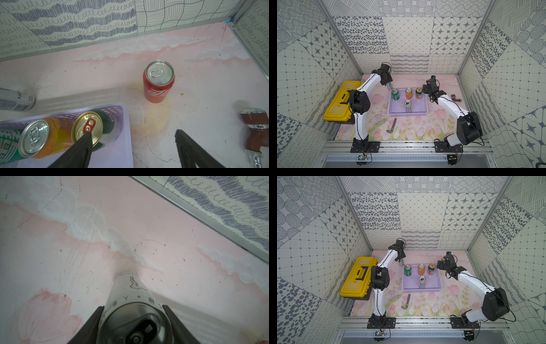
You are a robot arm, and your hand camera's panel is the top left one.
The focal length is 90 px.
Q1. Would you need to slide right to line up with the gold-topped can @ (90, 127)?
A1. no

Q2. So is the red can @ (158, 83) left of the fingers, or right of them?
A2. right

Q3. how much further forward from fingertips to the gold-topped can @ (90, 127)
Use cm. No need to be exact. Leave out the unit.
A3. 5

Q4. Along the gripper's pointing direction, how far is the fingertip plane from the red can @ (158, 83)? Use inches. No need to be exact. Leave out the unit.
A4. 4

